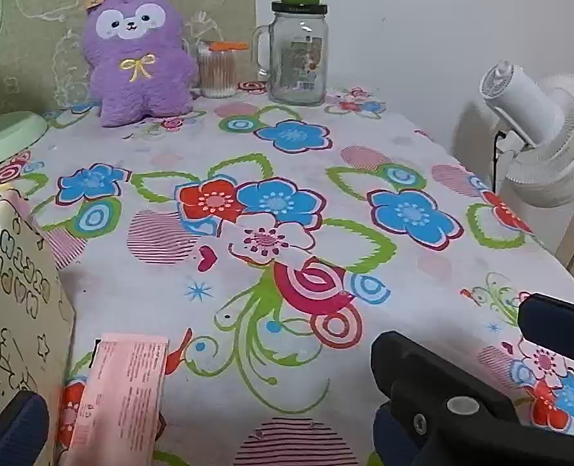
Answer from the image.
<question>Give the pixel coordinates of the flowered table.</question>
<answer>(270, 194)</answer>
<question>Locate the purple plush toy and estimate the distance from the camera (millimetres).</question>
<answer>(138, 53), 432 mm</answer>
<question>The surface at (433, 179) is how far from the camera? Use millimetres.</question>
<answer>380 mm</answer>
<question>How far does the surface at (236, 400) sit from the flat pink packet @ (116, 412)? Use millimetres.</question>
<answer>60 mm</answer>
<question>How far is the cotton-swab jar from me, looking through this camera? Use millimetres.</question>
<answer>517 mm</answer>
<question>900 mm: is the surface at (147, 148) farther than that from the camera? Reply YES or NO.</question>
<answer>NO</answer>
